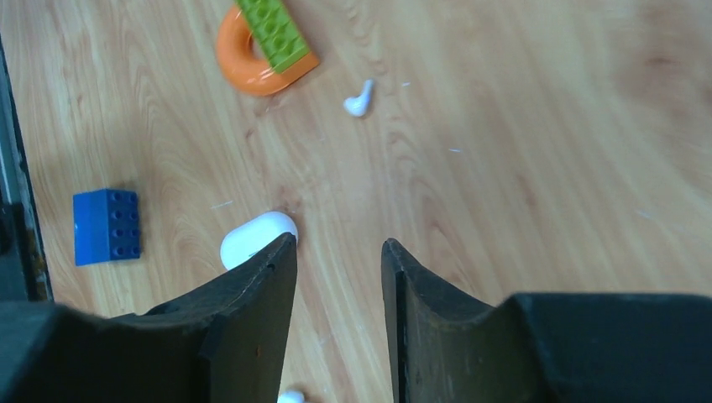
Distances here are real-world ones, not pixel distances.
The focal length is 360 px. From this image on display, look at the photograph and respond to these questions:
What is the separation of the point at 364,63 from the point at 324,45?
40mm

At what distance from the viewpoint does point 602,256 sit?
0.770 feet

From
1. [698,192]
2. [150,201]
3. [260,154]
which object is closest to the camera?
[698,192]

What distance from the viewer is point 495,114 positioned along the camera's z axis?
0.854 ft

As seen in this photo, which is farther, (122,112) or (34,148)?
(34,148)

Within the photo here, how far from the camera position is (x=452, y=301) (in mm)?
79

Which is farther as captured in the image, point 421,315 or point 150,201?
point 150,201

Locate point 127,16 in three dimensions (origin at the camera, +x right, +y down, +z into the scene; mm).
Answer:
(-231, -188, 367)

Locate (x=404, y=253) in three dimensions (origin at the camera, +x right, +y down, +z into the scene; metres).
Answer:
(0.018, 0.018, 0.122)

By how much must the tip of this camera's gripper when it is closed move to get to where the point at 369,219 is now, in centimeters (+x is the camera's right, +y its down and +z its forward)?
(1.9, -0.3, 13.0)

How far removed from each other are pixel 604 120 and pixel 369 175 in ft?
0.544

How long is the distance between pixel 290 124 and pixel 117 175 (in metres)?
0.188

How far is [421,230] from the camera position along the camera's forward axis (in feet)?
0.880

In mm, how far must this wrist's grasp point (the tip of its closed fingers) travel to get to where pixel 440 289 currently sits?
67

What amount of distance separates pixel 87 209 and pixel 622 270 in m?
0.420

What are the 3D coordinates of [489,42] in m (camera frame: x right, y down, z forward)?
(0.102, -0.117, 0.266)

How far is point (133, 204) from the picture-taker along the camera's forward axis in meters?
0.334

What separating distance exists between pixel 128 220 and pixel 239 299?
30.3 centimetres

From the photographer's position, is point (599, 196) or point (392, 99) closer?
point (599, 196)

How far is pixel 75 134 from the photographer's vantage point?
371mm

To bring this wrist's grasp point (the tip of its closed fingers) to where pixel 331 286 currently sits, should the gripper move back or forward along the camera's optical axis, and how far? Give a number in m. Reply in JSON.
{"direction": "forward", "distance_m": 0.134}

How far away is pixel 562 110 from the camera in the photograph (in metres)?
0.249

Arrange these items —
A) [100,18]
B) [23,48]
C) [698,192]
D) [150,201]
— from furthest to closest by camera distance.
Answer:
[23,48], [100,18], [150,201], [698,192]

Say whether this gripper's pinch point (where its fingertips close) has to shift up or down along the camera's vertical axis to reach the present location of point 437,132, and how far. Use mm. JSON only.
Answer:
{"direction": "up", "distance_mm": 69}

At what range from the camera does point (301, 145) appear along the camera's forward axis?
300 mm

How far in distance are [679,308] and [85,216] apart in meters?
0.390

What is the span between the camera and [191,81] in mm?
337
